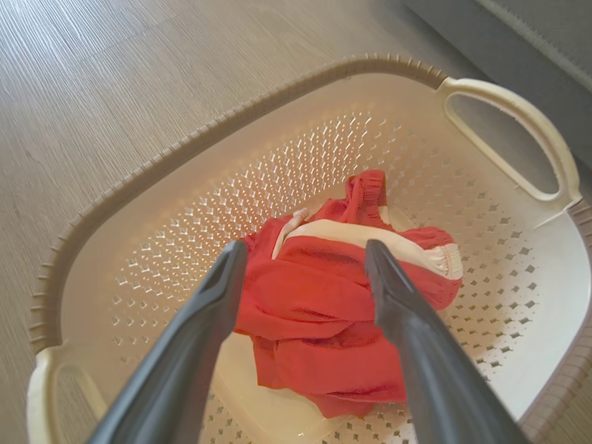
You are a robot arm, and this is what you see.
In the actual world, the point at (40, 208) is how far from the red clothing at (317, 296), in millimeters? 345
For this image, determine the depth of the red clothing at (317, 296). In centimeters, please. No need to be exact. 21
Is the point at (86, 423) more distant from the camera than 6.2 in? yep
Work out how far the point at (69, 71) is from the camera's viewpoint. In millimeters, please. 429
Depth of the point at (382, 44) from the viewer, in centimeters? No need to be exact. 44
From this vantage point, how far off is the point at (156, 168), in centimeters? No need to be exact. 18
